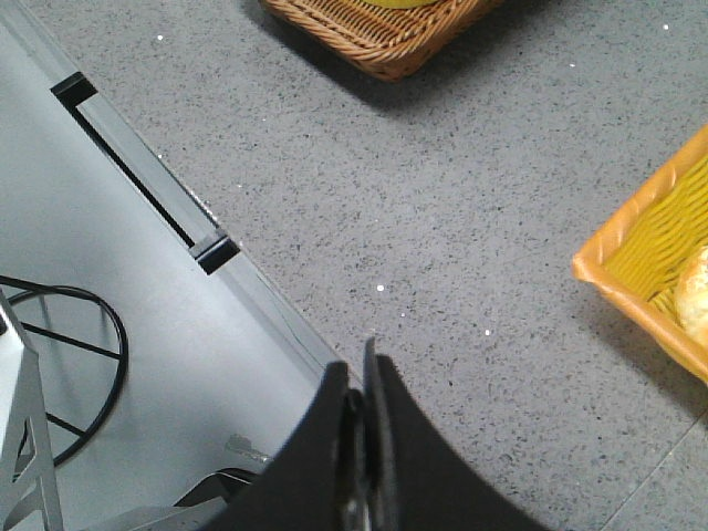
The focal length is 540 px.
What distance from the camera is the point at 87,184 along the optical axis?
5.135ft

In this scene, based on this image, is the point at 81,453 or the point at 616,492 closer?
the point at 616,492

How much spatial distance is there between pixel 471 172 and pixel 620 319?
13.9 centimetres

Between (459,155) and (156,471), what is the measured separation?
3.430 feet

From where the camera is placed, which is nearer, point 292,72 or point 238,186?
point 238,186

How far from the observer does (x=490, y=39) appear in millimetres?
454

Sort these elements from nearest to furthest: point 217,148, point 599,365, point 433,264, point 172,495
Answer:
point 599,365 < point 433,264 < point 217,148 < point 172,495

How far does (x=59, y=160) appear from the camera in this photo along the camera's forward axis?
1623 millimetres

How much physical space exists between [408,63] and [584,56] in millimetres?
147

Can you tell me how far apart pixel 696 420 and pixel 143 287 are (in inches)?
50.90

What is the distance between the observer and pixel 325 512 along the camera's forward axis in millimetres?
63

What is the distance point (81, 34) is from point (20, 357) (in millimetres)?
308

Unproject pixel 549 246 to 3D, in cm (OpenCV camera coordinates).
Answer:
(13.0, -0.4, 35.6)

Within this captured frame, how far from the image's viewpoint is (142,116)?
0.464 meters

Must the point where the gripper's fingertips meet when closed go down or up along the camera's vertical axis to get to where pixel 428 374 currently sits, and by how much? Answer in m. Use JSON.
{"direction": "down", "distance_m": 0.041}

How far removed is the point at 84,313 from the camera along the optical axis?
1.361m

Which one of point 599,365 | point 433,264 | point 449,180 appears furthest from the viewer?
point 449,180

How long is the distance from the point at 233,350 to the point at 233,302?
0.121 metres

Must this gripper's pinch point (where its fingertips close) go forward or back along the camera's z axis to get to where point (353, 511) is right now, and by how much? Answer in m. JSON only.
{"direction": "back", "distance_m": 0.032}

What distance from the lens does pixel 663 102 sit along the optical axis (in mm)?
401

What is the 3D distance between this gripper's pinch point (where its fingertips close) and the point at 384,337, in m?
0.225

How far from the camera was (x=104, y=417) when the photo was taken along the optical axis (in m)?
1.220

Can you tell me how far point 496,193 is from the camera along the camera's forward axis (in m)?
0.382

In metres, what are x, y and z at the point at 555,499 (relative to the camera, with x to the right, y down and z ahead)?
(0.106, 0.127, 0.284)

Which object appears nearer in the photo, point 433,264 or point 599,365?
point 599,365

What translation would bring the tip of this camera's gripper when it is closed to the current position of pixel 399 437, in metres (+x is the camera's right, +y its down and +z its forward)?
(0.004, -0.004, -0.035)

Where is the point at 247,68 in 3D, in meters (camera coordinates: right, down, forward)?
(-0.090, -0.161, 0.478)
